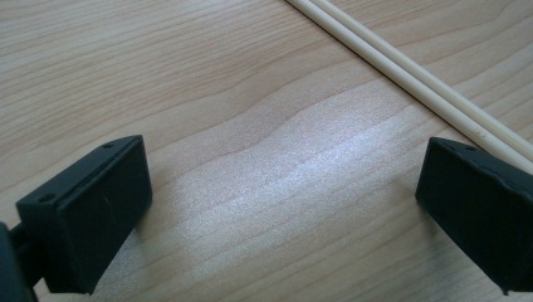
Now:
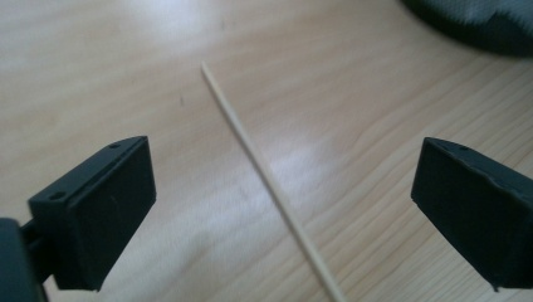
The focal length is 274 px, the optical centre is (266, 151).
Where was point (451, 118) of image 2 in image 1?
out of view
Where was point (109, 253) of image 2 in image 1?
on the gripper
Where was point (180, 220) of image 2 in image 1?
[276, 71]
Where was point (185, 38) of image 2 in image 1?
out of view
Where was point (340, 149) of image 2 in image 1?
[477, 19]
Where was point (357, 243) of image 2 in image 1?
[506, 122]
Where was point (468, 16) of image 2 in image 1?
out of view
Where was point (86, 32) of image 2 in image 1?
out of view
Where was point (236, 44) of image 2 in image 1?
out of view
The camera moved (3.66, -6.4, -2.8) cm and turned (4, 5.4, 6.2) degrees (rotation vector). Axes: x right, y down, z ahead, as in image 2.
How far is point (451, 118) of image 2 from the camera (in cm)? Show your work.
Match in image 1: out of view, so can't triangulate
Estimated depth ≈ 19.2 cm
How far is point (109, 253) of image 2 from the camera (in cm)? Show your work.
Match in image 1: it moves with the camera, so can't triangulate
Estimated depth ≈ 6.8 cm
